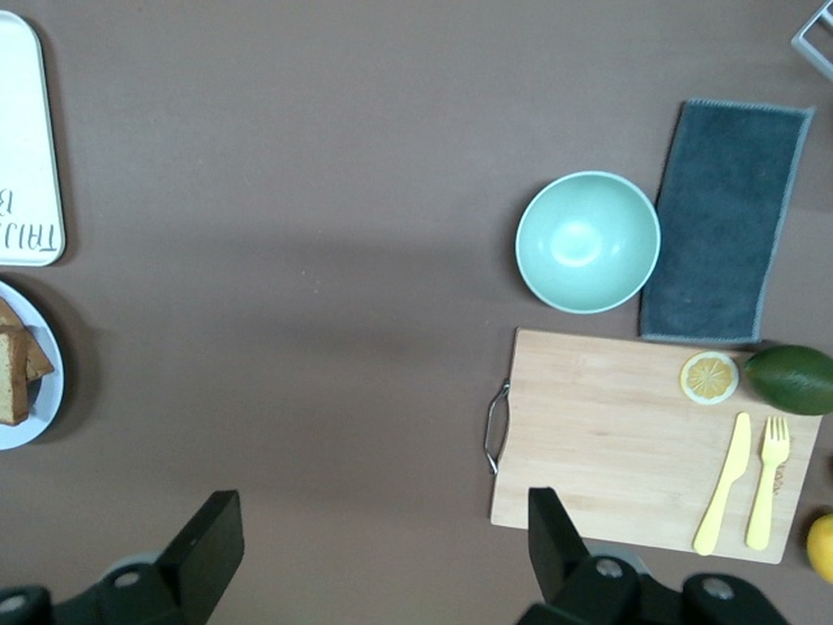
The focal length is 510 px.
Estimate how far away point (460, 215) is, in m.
0.528
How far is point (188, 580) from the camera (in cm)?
11.6
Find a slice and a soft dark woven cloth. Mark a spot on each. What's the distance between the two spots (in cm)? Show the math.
Slice: pixel (710, 376), depth ≈ 52.7 cm
Soft dark woven cloth: pixel (736, 150), depth ≈ 48.7 cm
Gap in the image plane ≈ 22.6 cm
Depth gap = 52.7 - 48.7 = 4.0 cm
Distance = √(gap in the image plane² + depth gap²) = √(22.6² + 4.0²) = 23.0 cm
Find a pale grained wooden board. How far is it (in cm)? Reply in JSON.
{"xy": [605, 430], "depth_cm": 55.0}
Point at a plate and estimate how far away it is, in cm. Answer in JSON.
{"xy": [47, 389], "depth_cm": 57.9}
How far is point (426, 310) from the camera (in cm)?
55.2
